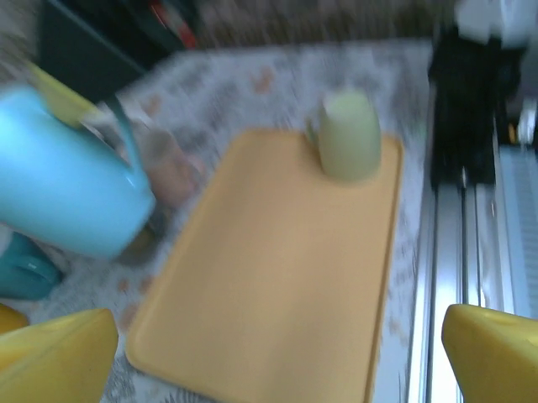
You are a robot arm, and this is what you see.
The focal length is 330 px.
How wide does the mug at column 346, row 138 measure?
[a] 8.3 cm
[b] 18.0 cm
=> [a] 8.3 cm
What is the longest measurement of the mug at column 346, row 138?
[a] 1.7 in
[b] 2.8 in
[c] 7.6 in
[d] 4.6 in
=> [d] 4.6 in
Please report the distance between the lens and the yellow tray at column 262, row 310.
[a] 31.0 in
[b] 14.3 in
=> [b] 14.3 in
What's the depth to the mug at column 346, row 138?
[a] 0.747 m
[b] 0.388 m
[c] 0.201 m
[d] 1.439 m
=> [b] 0.388 m
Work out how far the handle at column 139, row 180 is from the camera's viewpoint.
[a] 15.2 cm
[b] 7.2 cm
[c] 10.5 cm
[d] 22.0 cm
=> [d] 22.0 cm
